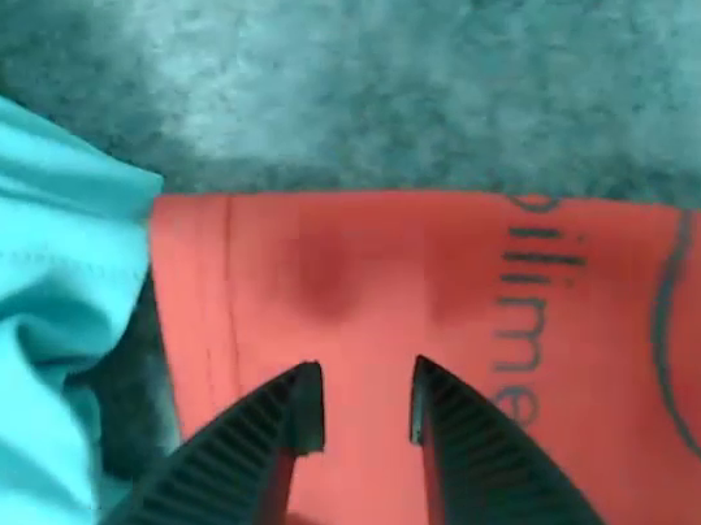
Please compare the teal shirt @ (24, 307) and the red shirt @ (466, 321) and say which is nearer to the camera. the teal shirt
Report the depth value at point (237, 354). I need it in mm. 139 millimeters
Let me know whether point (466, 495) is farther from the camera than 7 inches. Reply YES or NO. NO
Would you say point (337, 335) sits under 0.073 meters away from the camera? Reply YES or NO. NO
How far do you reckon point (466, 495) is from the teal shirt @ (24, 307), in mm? 88 millimeters
